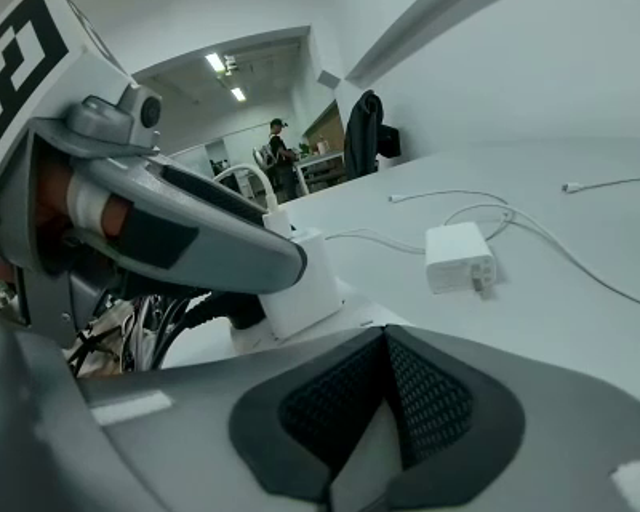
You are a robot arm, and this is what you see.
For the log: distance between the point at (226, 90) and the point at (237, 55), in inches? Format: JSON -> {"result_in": 50.1}
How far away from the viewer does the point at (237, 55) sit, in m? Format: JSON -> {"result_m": 3.564}
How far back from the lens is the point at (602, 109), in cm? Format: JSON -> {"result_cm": 30.9}
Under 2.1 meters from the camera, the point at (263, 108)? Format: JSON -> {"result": false}
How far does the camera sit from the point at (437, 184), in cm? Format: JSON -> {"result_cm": 43.5}
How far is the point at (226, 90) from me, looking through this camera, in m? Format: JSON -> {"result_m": 4.705}
